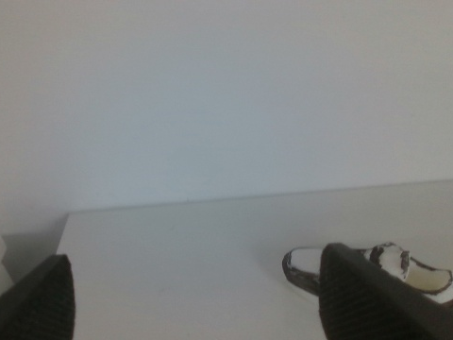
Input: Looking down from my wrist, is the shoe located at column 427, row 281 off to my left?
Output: No
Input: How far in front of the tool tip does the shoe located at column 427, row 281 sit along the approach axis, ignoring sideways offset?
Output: ~24.9 cm
